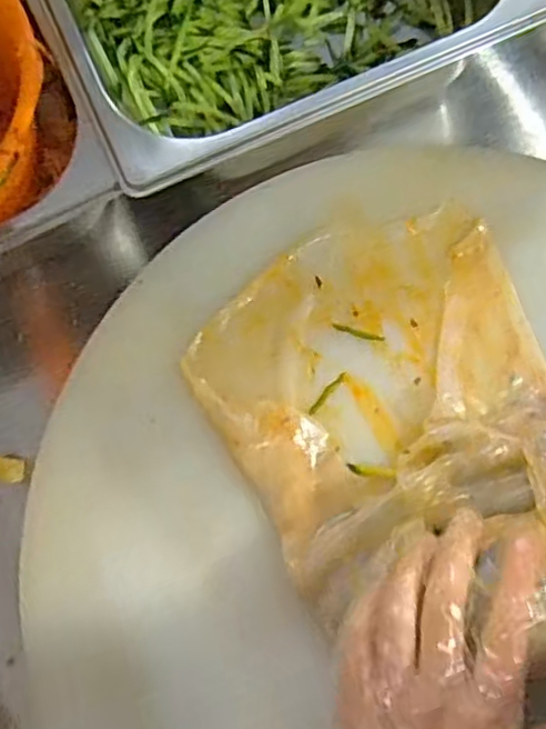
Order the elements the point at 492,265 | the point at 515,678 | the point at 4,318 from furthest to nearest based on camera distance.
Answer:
the point at 4,318 > the point at 492,265 > the point at 515,678

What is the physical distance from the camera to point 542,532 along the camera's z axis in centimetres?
34.1

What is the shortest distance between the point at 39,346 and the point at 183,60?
0.228 m

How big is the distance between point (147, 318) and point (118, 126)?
0.127 metres

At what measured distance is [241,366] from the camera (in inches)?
17.19

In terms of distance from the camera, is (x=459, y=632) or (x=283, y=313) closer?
(x=459, y=632)

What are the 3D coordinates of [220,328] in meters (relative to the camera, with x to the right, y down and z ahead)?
(-0.031, -0.023, 0.441)

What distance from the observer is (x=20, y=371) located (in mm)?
544

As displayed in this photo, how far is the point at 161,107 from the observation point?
1.536ft

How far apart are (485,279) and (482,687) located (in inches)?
8.64

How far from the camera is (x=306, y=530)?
417mm

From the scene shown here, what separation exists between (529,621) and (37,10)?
396 millimetres

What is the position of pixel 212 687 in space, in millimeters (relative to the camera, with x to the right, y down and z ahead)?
(-30, 170, 418)

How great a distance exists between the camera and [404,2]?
1.523 ft

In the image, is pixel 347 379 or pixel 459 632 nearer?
pixel 459 632

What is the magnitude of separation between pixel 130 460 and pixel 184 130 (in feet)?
0.685

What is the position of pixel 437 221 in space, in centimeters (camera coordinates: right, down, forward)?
(10.3, -8.9, 43.4)

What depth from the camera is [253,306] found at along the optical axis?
0.441 metres

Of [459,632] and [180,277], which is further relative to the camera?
[180,277]

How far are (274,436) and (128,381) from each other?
0.314 feet

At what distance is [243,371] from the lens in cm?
43.6

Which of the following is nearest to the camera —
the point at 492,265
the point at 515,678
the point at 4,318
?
the point at 515,678

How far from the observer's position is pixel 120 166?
37.1cm
